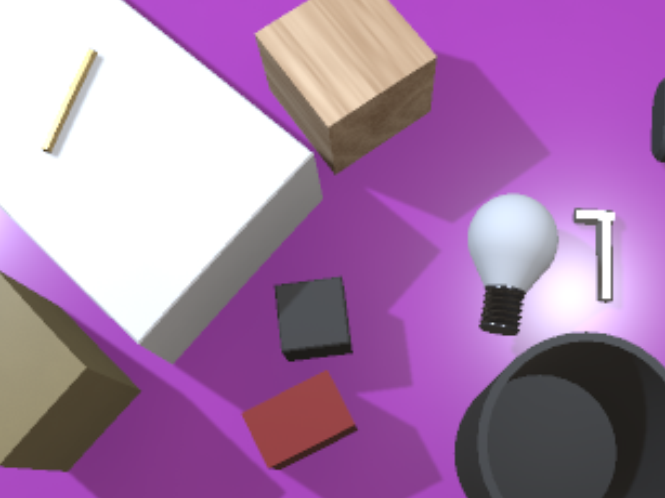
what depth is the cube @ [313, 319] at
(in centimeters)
Depth: 33.5 cm.

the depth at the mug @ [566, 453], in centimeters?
It's 33.7 cm away.

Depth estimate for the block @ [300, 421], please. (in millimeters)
Maybe 316 mm.

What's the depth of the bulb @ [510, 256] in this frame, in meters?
It's roughly 0.331 m from the lens.

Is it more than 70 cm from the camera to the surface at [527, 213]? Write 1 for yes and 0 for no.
0

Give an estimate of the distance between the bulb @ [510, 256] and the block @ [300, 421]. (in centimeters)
That's roughly 10.3 cm.

